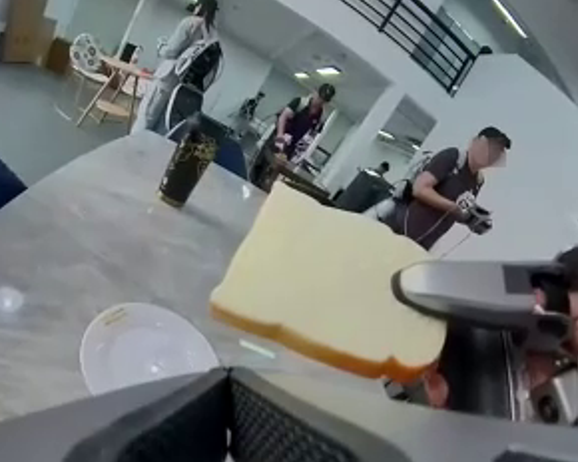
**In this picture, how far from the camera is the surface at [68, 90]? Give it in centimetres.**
301.6 centimetres

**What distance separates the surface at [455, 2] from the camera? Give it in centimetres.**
393.2 centimetres

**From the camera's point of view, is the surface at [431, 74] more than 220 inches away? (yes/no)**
No

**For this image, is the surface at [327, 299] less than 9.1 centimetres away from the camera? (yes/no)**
No

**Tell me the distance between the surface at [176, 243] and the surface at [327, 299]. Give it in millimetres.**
371 millimetres

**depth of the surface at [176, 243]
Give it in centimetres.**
47.3 centimetres

